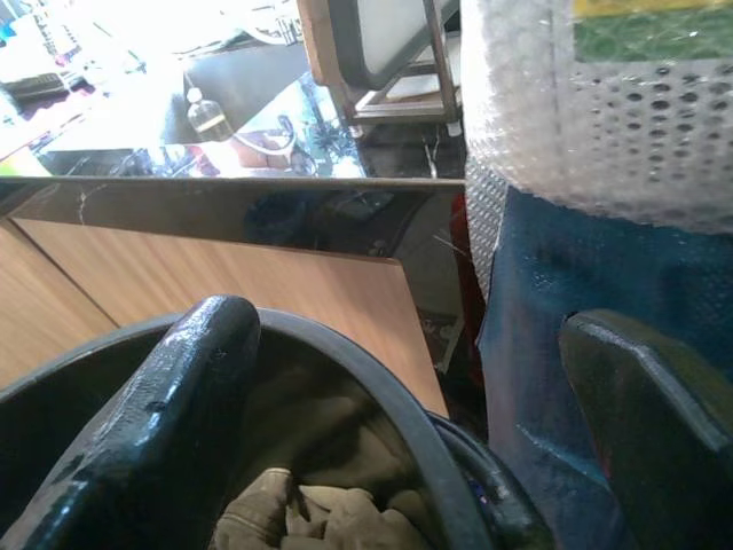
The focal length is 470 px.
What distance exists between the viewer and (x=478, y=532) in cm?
11.1

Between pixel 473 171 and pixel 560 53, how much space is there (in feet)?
0.460

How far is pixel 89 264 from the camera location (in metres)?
0.925

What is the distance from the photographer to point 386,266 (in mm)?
508

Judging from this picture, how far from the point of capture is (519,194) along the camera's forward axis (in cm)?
25.0

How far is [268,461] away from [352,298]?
317 mm

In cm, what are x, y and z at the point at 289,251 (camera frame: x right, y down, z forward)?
(-10.2, -2.8, 58.5)

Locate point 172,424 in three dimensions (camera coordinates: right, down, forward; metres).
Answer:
(-0.026, 0.020, 0.061)

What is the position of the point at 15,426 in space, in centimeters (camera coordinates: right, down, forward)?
(-18.4, 7.9, 24.0)

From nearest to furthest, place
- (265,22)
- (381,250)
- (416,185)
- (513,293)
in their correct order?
(513,293) < (416,185) < (381,250) < (265,22)

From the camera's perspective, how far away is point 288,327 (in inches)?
7.83

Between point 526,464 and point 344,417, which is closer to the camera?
point 344,417

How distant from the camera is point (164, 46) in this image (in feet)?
3.407

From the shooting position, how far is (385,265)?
507 millimetres

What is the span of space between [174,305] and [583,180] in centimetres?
84.8

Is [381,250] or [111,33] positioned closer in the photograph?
[381,250]

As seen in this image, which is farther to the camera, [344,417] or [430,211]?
[430,211]

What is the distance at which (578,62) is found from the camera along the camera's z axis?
15.6 cm

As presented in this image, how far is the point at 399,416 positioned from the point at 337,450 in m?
0.134

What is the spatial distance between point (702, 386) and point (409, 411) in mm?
90

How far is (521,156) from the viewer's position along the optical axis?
20.5cm

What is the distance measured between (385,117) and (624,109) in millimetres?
317

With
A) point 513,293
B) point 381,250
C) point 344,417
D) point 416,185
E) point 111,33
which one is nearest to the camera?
point 344,417
